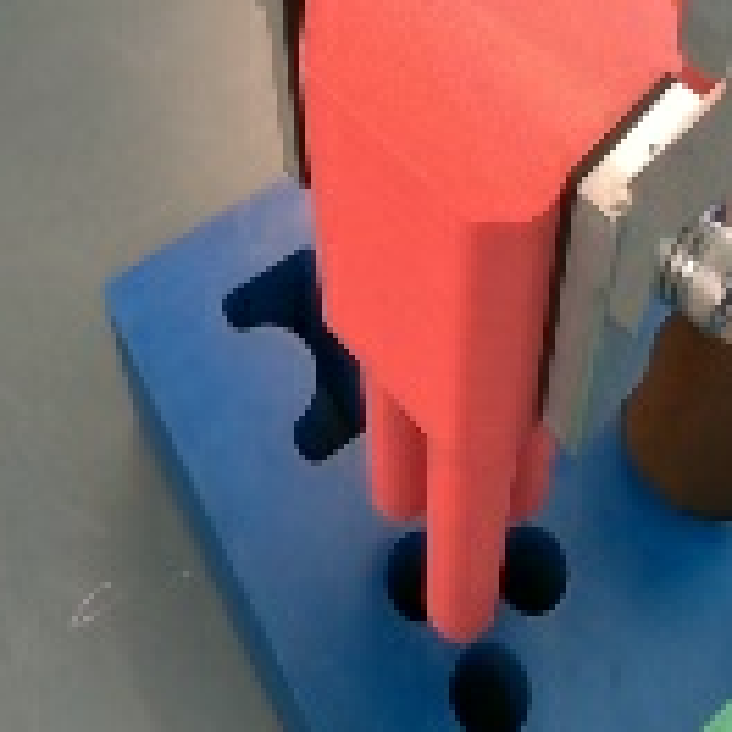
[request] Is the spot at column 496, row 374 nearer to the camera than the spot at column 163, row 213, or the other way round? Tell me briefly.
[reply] The spot at column 496, row 374.
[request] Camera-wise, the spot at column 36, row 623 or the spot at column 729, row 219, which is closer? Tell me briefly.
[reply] Pretty sure it's the spot at column 729, row 219.
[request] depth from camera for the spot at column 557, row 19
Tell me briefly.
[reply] The spot at column 557, row 19 sits about 4.8 in away.
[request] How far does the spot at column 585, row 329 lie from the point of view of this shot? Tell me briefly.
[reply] That's 4.6 in.
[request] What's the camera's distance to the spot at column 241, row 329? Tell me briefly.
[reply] I'd estimate 10.3 in.
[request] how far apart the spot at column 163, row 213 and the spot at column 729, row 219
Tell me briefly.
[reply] Approximately 8.2 in.
